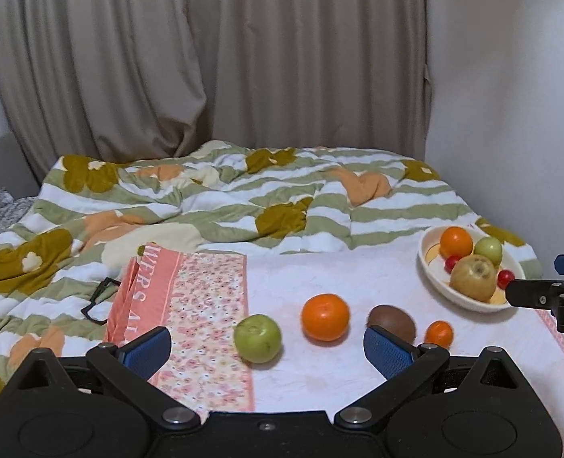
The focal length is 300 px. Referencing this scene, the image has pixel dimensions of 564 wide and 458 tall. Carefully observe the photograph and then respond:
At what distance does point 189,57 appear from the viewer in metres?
1.08

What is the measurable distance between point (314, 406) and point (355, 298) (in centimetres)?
16.4

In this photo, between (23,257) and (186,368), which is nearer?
(186,368)

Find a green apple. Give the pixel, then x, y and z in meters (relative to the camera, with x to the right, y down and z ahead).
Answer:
(257, 338), at (-0.025, 0.112, 0.293)

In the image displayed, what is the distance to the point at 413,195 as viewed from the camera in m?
0.99

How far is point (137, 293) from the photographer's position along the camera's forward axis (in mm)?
394

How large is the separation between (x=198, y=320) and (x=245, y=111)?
1.24 meters

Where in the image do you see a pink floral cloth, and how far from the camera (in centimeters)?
(203, 326), 35.6 centimeters

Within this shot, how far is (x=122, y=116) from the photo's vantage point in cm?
116.6

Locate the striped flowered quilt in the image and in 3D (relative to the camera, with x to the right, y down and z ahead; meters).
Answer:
[187,205], at (-0.309, -0.080, 0.953)

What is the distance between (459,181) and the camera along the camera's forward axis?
117.9cm

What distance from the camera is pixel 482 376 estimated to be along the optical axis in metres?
0.07

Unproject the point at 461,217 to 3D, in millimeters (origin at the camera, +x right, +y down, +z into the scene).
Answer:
(599, -54, 878)

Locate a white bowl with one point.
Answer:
(434, 280)

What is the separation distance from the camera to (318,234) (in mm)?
746

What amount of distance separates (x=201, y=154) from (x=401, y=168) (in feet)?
2.82

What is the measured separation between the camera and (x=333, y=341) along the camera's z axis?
1.099 feet

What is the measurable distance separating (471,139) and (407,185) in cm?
39.9

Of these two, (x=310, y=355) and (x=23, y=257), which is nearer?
(x=310, y=355)

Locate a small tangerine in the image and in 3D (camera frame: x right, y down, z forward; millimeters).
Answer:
[438,334], at (187, 119, 303)

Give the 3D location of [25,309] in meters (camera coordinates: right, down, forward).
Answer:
(-0.700, 0.199, 0.574)

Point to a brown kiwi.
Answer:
(391, 326)

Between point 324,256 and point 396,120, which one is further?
point 396,120
